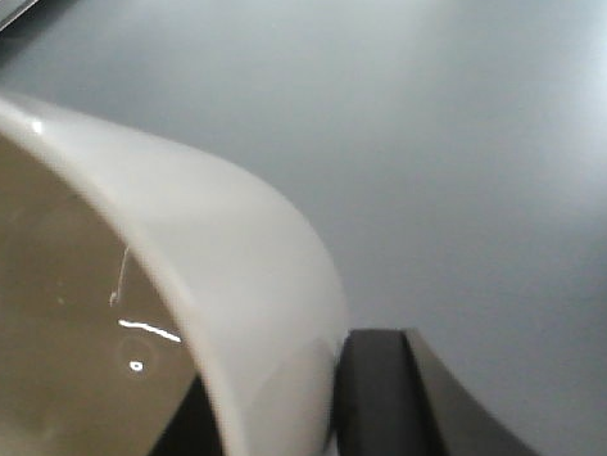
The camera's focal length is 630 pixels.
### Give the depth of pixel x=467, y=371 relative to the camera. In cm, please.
122.9

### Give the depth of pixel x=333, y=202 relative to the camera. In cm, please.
160.1

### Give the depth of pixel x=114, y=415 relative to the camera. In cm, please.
17.1

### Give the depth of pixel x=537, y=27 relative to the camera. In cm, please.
215.7

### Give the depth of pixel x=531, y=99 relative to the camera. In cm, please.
185.4

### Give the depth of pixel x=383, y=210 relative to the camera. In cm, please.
156.9

